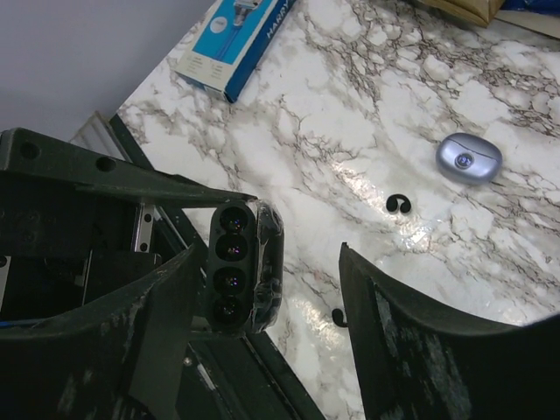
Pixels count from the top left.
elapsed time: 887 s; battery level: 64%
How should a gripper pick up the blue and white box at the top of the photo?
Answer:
Grip it gently across its narrow sides so the cardboard isn't crushed.
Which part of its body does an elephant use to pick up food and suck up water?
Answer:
An elephant uses its trunk.
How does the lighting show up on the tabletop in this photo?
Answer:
Overhead light leaves soft, bright reflections on the glossy surface.
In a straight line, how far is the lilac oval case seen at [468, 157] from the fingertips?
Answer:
28.7 centimeters
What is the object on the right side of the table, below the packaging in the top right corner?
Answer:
A shiny lilac oval case
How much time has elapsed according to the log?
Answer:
887 s
